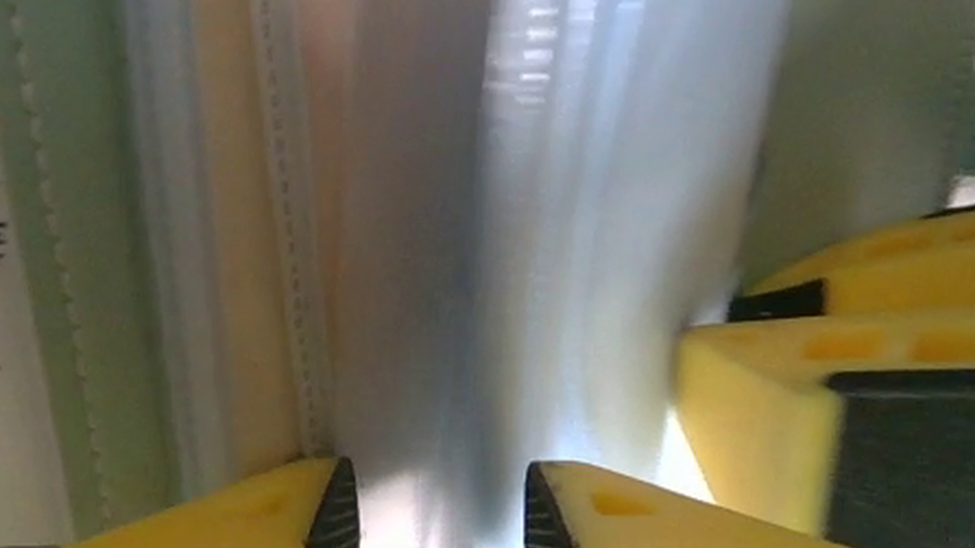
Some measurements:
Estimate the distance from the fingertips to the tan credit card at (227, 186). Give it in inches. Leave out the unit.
1.6
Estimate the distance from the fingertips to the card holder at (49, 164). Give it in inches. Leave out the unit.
2.1
